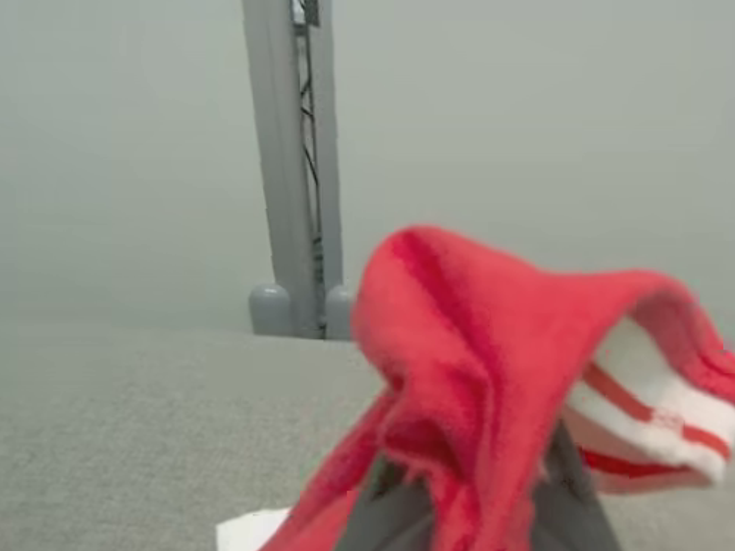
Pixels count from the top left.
The camera is separated from the surface at <343, 124> by 61 centimetres.
The vector from the surface at <268, 360> to the surface at <726, 241> has a length of 42 centimetres.
The surface at <268, 360> is at a depth of 37 centimetres.
